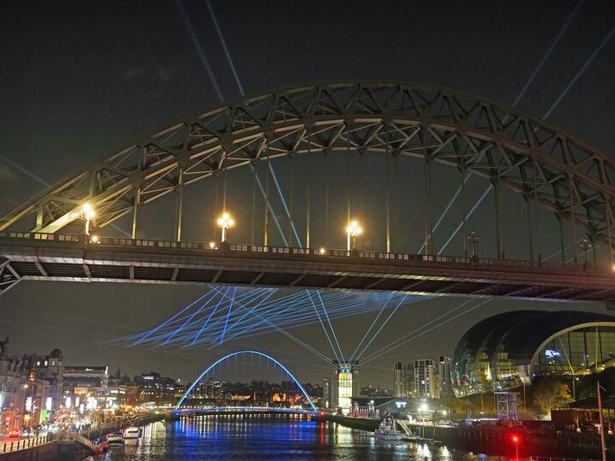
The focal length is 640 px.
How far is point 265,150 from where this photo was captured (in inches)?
2427

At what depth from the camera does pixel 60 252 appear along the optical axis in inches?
1839

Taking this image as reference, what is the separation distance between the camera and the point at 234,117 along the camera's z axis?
56461mm

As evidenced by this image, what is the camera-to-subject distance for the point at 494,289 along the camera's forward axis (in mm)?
60964

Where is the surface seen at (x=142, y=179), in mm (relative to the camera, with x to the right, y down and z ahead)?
(-13617, -4209, 53085)

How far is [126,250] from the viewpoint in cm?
4821

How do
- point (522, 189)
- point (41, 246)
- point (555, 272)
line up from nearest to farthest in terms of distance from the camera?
point (41, 246)
point (555, 272)
point (522, 189)

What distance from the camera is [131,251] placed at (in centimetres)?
4827

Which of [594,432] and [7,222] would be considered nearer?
[7,222]

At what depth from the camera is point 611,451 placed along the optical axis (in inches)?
2401

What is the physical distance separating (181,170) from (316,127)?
14892 millimetres

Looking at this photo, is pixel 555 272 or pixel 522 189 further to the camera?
pixel 522 189

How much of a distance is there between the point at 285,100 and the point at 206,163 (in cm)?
959

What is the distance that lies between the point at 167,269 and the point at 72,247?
8.27 metres

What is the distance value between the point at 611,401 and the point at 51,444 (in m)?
61.7

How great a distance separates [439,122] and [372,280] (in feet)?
55.7

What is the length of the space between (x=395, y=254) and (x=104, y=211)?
82.3 ft

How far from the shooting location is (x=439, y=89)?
6175 centimetres

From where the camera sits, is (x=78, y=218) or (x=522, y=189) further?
(x=522, y=189)

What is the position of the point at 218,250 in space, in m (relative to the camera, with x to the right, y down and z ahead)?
(-6.86, 1.53, 49.53)

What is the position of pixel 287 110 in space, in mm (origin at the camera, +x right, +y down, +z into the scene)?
(-1847, -11172, 59653)

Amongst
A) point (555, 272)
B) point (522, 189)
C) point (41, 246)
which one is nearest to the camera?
point (41, 246)

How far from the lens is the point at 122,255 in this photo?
158 feet
